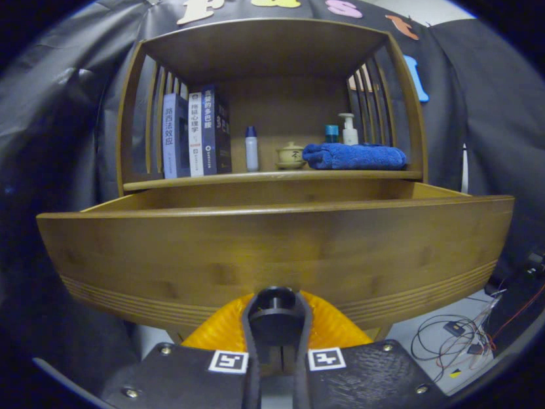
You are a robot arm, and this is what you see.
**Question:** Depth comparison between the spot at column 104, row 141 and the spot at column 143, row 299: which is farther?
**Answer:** spot at column 104, row 141

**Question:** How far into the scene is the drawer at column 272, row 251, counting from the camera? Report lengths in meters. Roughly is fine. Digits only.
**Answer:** 0.13

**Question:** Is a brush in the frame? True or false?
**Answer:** false

